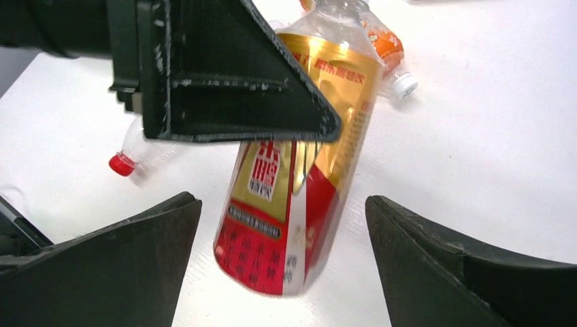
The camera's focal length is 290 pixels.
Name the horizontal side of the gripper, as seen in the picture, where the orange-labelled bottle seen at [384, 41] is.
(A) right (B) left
(A)
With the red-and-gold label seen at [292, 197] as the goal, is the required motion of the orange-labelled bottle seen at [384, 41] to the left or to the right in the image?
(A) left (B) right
(A)
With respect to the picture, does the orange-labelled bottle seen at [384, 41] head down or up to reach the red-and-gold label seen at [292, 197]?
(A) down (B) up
(A)
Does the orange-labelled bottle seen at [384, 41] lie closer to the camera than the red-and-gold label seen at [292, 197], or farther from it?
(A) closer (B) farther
(B)
